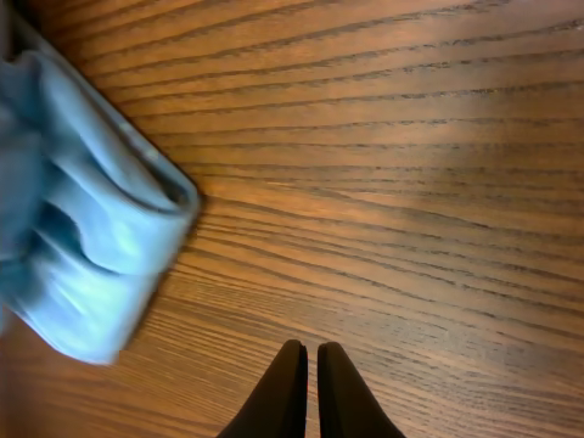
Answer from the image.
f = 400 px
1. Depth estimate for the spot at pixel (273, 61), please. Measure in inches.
About 6.0 inches.
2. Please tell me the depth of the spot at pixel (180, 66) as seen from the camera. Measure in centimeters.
About 17.2 centimeters.
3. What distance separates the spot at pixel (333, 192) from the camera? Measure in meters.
About 0.161 meters.
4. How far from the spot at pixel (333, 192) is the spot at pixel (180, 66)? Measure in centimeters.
About 8.6 centimeters.
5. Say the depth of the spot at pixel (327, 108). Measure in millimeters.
About 150 millimeters.
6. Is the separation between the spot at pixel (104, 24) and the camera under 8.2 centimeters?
No.
